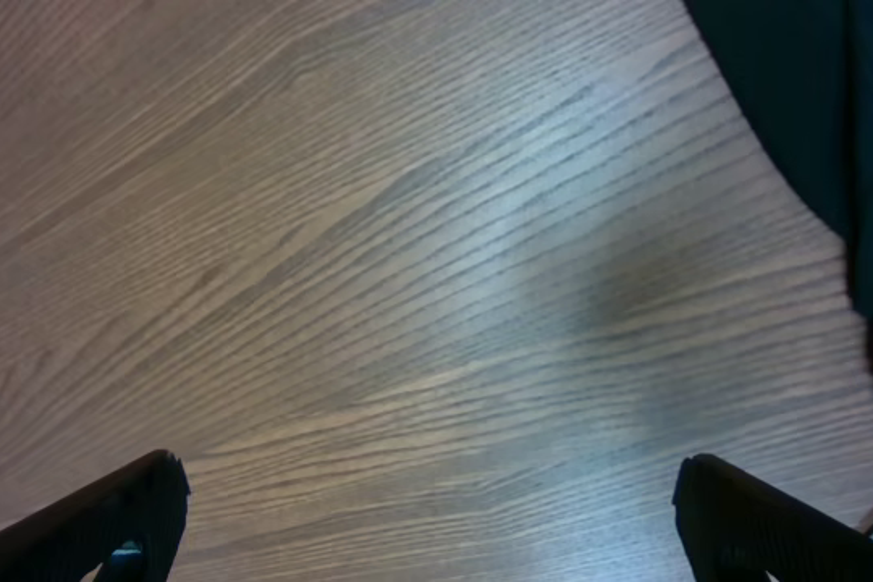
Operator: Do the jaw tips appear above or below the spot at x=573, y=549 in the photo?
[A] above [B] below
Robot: [A] above
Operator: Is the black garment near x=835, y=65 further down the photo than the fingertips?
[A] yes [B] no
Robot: [B] no
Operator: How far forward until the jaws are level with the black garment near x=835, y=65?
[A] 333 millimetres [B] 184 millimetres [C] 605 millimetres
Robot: [B] 184 millimetres
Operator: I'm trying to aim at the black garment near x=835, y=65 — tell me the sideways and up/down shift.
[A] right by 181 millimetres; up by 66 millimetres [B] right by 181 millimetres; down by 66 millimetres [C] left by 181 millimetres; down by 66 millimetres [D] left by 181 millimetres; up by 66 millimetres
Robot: [A] right by 181 millimetres; up by 66 millimetres
